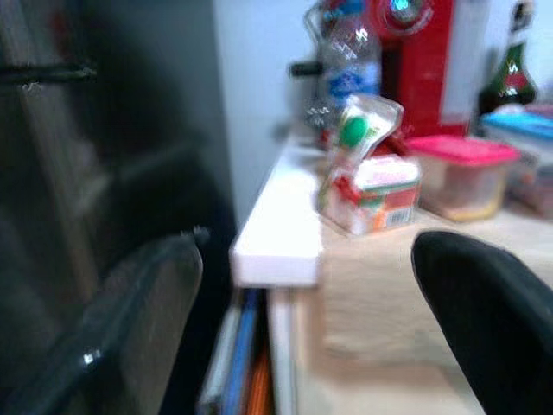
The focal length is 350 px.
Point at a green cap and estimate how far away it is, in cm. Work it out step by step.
Location: (354, 131)
Edge pixels: (348, 146), (360, 117)
Span in the image = √((360 − 348)² + (146 − 117)²) = 31 px
Actual span ≈ 2.7 cm
Depth = focal length × actual span ÷ span in the image = 350 × 2.7 ÷ 31 = 30.5 cm
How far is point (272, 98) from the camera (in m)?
0.82
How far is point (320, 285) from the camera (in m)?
0.28
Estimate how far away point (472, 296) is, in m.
0.07
